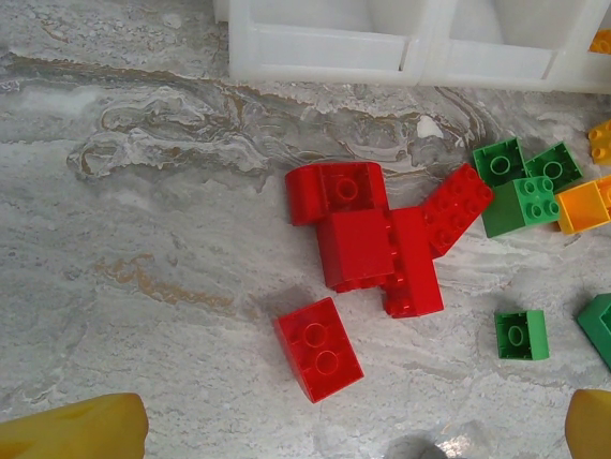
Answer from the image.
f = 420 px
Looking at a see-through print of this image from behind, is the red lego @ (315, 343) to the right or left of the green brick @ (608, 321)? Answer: Right
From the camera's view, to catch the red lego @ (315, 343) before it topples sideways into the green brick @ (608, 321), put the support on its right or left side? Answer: Right
